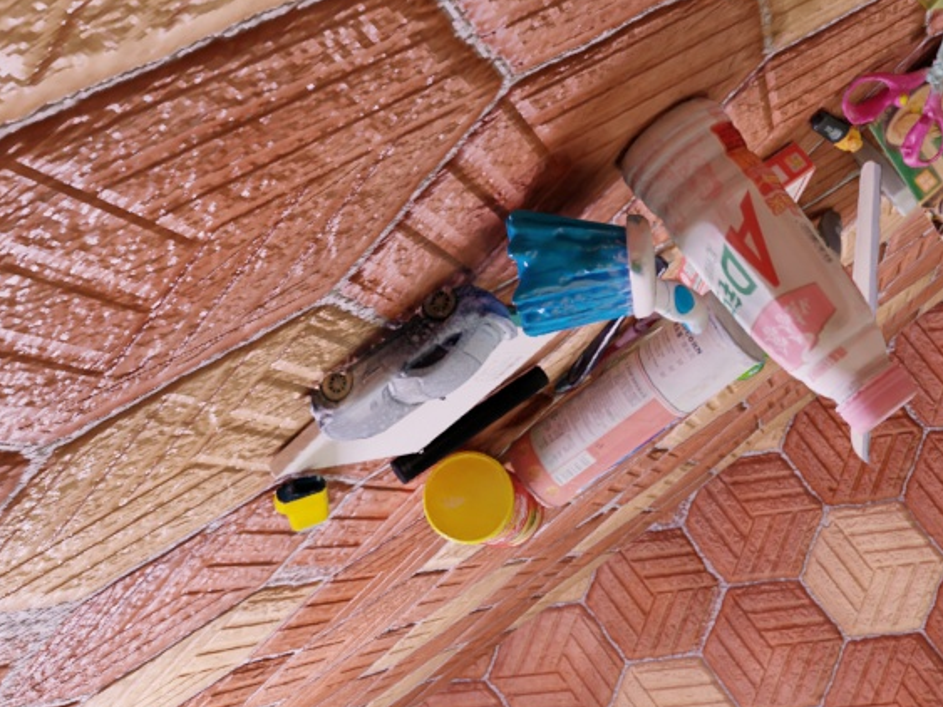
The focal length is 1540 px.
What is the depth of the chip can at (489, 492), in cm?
129.2
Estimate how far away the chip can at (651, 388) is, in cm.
123.2
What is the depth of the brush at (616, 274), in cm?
88.9
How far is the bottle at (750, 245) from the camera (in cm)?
82.4
